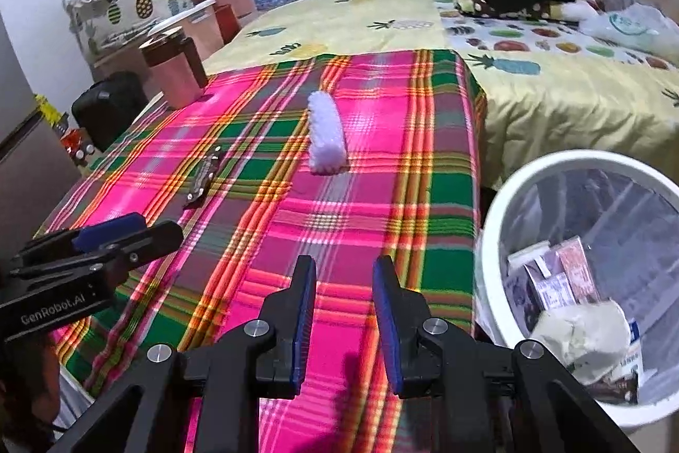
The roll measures 3.3 centimeters across.
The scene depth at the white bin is 25.2 centimeters.
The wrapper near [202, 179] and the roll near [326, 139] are 14.3 centimeters apart.
